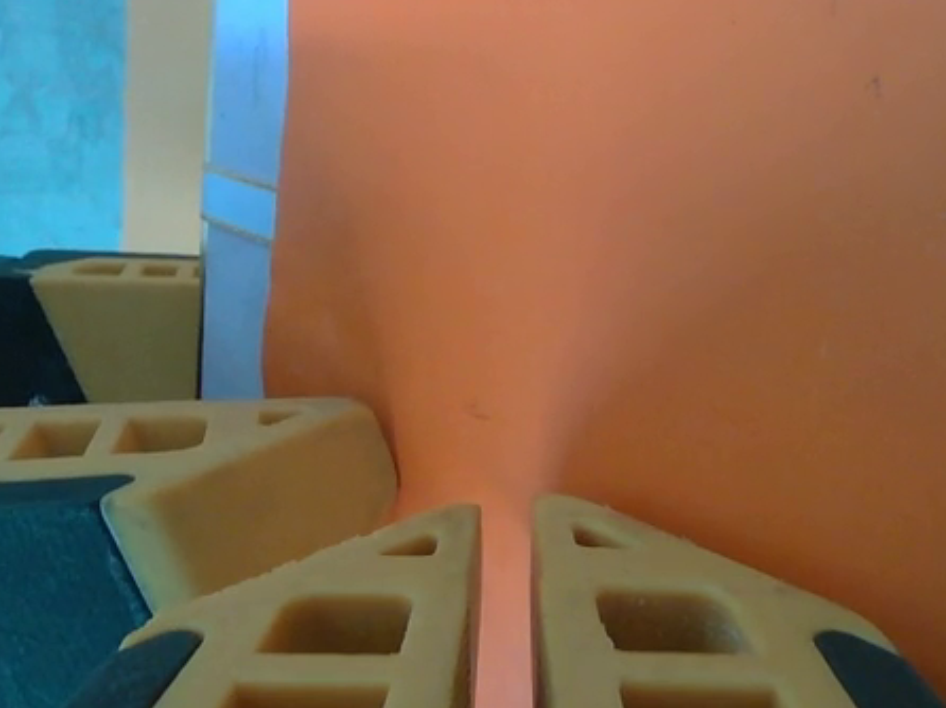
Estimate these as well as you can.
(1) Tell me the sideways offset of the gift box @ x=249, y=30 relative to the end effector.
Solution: left: 42 millimetres
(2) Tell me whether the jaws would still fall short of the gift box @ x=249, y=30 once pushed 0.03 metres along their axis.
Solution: yes
